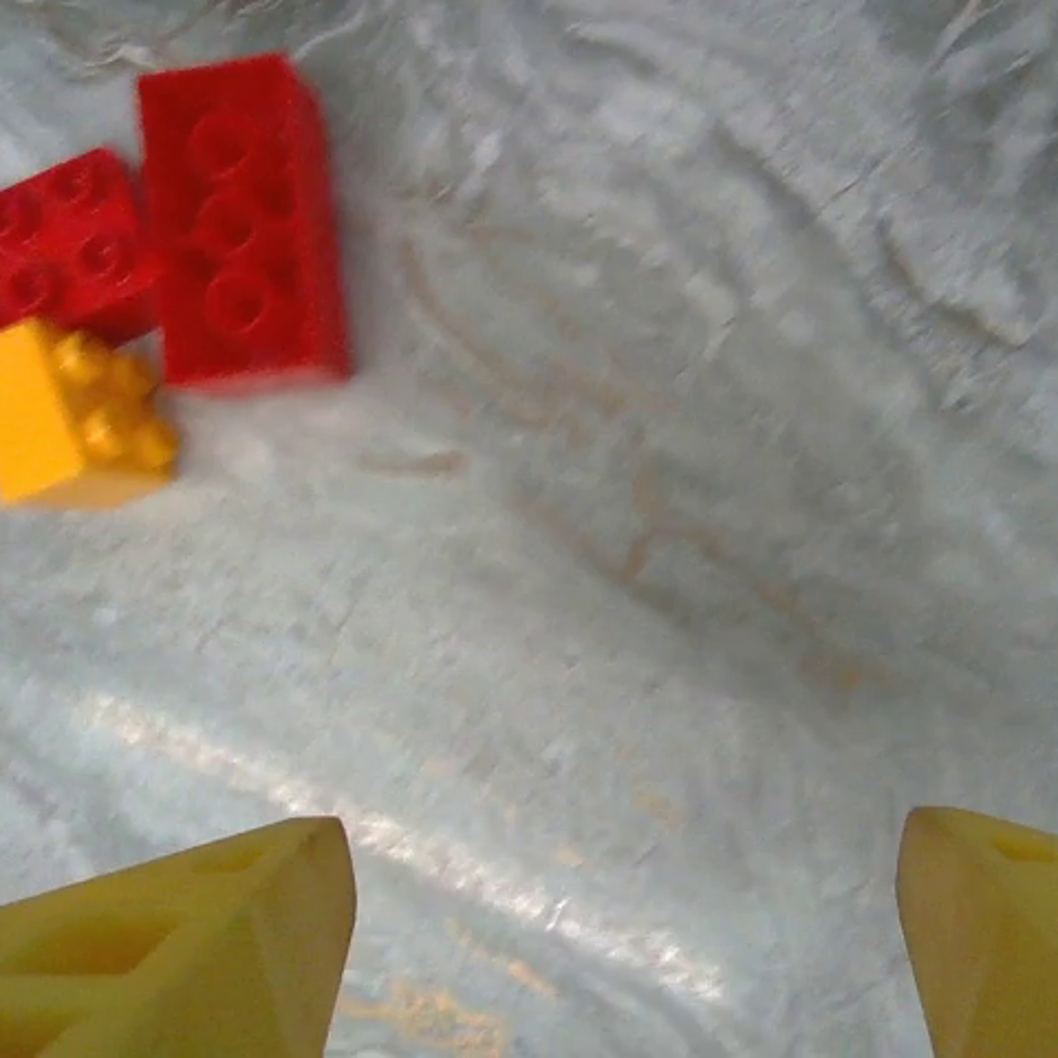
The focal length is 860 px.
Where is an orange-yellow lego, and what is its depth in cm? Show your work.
Position in the image: (58, 408)
Endpoints: (26, 322), (103, 507)
Span in pixels = √((103 − 26)² + (507 − 322)²) = 200 px
Real span ≈ 4.0 cm
Distance = focal length × real span / span in pixels = 860 × 4.0 / 200 = 17.2 cm
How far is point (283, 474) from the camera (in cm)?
19.2
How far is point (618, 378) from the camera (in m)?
0.187
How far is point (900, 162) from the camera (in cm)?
18.5
